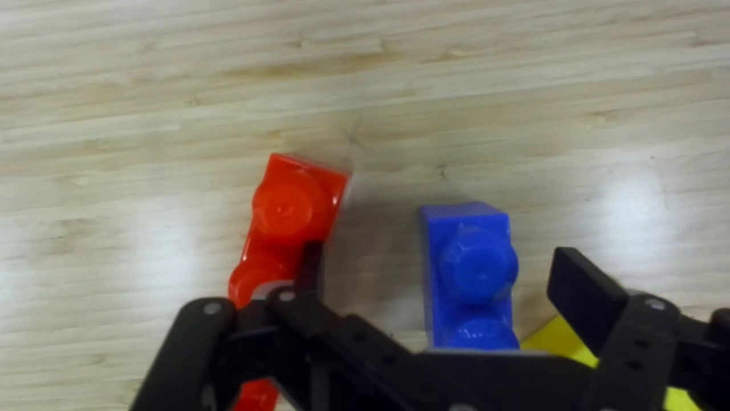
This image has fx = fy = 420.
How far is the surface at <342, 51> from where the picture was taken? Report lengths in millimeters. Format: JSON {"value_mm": 188}
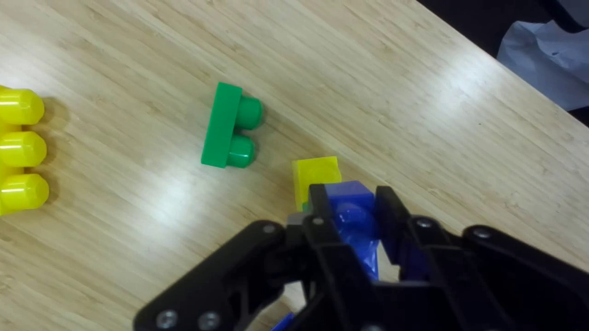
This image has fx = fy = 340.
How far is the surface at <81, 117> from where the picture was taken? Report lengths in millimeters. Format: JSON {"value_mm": 276}
